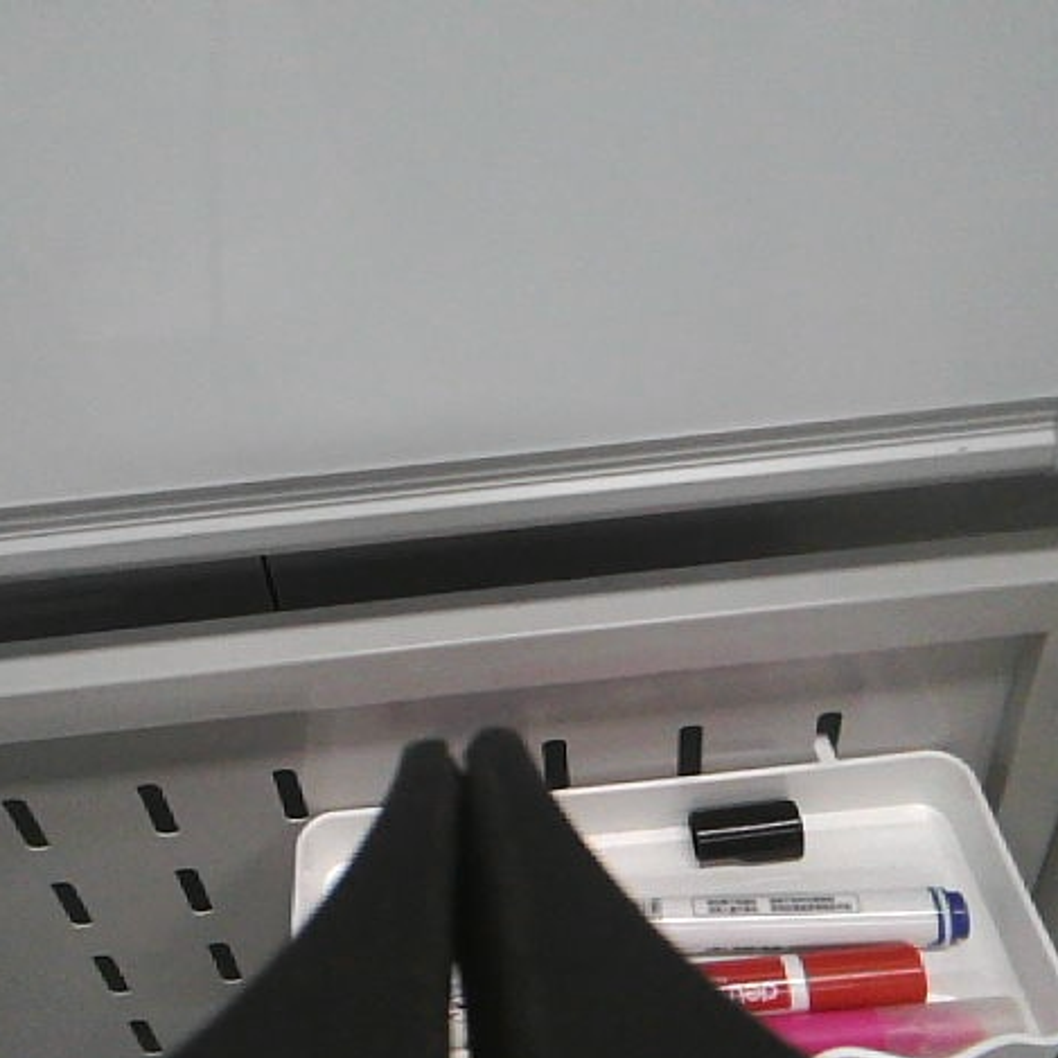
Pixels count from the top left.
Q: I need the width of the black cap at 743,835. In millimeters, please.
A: 17 mm, roughly.
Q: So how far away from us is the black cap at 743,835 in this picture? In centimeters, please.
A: The depth is 32.3 cm.
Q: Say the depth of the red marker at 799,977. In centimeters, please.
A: 28.8 cm.
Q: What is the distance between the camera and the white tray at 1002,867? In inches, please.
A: It's about 12.0 in away.
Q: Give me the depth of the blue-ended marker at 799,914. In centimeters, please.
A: Somewhere near 30.3 cm.
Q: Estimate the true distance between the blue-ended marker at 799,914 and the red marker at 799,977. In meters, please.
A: Looks like 0.019 m.
